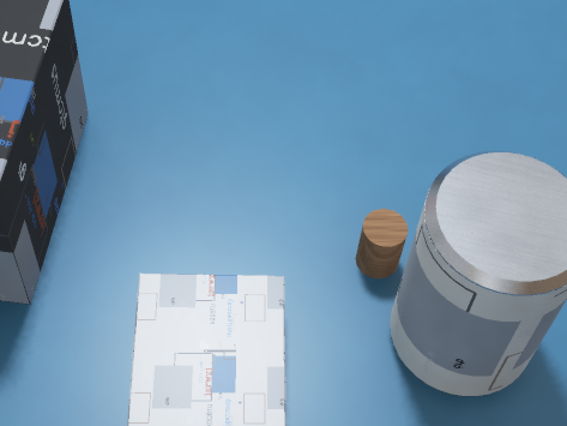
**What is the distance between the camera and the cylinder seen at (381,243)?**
~497 millimetres

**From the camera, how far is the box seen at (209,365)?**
~458 millimetres

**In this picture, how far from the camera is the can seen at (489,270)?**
~399 millimetres

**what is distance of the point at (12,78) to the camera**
~459 millimetres

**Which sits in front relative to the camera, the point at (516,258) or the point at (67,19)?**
the point at (516,258)

